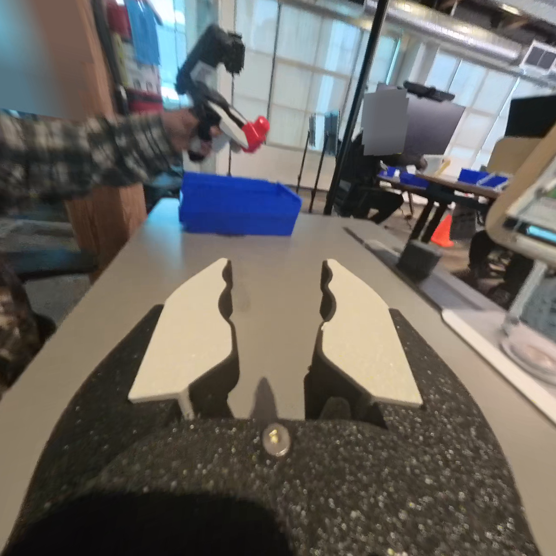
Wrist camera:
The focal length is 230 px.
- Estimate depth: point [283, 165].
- about 498.4 cm
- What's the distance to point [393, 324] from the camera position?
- about 8.4 cm
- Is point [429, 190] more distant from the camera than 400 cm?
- no
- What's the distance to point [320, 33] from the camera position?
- about 401.3 cm
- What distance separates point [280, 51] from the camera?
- about 404.4 cm
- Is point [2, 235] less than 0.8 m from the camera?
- no
